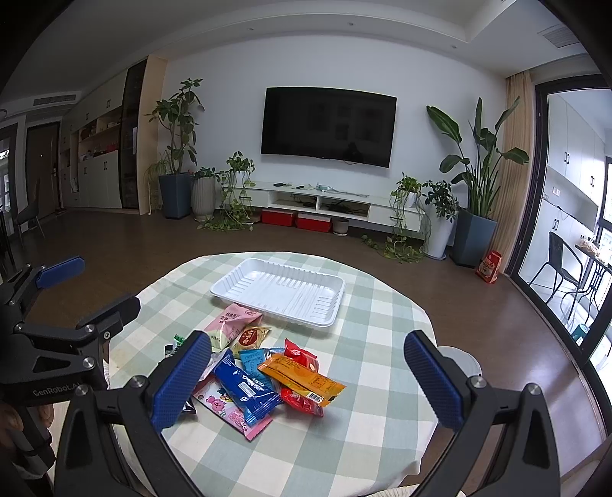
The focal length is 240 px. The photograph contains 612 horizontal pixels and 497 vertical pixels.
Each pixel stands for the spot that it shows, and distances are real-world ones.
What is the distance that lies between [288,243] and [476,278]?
181.6 cm

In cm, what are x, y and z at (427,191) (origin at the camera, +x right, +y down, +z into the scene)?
(119.0, -73.6, 201.4)

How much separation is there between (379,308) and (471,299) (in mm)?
1465

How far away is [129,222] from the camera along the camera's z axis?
7.455 feet

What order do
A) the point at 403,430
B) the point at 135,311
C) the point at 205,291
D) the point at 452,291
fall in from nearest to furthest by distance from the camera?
the point at 135,311 < the point at 403,430 < the point at 205,291 < the point at 452,291

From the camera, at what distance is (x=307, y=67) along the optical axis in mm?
1797

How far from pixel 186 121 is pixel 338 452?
9.714 ft

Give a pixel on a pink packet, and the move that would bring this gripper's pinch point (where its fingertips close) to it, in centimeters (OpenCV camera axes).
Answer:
[226, 321], offset (-14.3, 6.1, 25.9)

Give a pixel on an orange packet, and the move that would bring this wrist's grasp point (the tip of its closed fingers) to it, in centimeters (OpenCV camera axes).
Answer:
[301,378], offset (-0.7, 10.7, 14.7)

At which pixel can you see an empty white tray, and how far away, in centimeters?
[279, 290], 56.1 centimeters

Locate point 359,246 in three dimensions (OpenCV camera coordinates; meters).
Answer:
(0.491, -0.186, 2.152)

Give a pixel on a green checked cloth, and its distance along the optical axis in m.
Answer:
[382, 337], 0.441 m

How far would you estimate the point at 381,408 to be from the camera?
0.292 metres

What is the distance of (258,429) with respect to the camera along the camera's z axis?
24.8 centimetres

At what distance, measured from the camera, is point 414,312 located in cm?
52.5

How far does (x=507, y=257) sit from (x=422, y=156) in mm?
1419

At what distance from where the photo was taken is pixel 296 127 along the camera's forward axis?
6.861 ft

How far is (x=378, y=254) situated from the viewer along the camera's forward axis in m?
2.014

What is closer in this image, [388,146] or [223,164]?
[388,146]

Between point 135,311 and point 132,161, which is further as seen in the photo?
point 132,161

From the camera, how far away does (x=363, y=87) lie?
1811 millimetres

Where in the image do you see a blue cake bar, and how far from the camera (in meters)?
(244, 386), 0.278 meters
